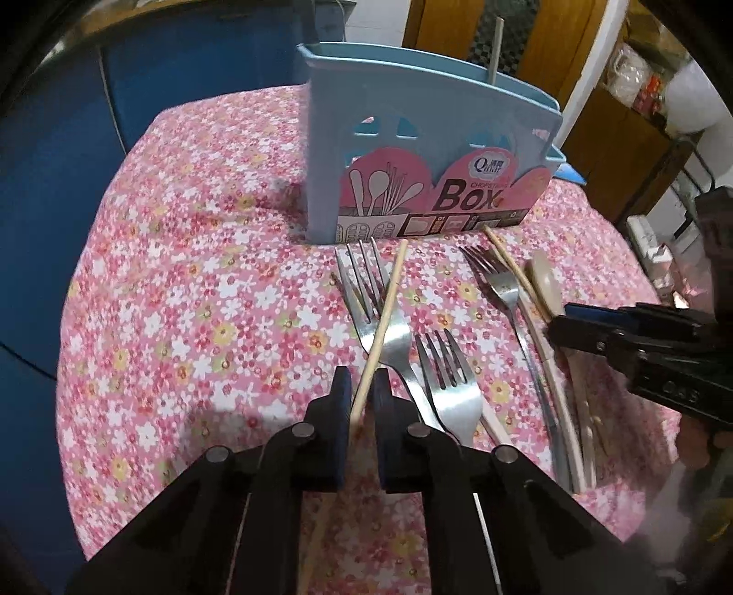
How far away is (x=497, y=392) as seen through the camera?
0.132m

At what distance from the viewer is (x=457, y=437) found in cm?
11.6

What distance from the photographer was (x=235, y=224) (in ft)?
0.567

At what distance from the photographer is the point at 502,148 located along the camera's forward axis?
0.418ft

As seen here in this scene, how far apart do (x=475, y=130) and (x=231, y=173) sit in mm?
181

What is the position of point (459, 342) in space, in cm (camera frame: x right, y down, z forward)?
(5.0, 2.0, 14.4)

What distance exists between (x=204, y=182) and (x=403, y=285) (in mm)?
173

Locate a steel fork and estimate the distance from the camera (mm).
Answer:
(376, 302), 148 mm

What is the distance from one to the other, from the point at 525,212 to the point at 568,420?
0.164 metres

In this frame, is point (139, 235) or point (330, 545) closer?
point (330, 545)

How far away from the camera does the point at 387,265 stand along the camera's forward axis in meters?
0.162

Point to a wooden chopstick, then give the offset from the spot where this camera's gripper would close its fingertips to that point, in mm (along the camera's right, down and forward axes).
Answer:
(383, 327), offset (9, -24, 7)

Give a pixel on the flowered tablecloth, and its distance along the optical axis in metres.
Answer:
(193, 293), 0.136 metres

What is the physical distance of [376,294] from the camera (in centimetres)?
15.0

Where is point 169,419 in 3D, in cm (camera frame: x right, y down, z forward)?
(-9.3, 5.4, 10.2)

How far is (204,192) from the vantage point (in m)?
0.176

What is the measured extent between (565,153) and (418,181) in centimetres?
145.3

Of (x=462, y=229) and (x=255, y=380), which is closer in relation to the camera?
(x=255, y=380)

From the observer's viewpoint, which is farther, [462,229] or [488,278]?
[462,229]

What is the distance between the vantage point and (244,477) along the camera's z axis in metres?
0.065
